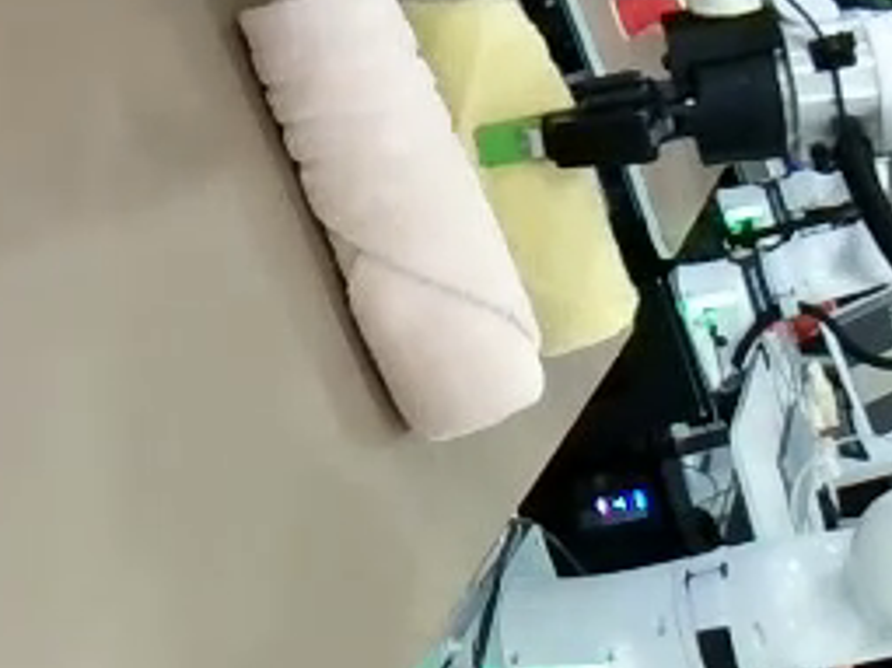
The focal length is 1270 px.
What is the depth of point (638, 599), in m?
0.952
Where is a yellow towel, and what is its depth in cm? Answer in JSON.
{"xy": [487, 61], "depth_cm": 67.8}
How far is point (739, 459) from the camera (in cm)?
205.2
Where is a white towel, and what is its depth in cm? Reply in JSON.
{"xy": [435, 292], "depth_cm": 55.2}
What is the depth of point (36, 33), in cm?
42.4
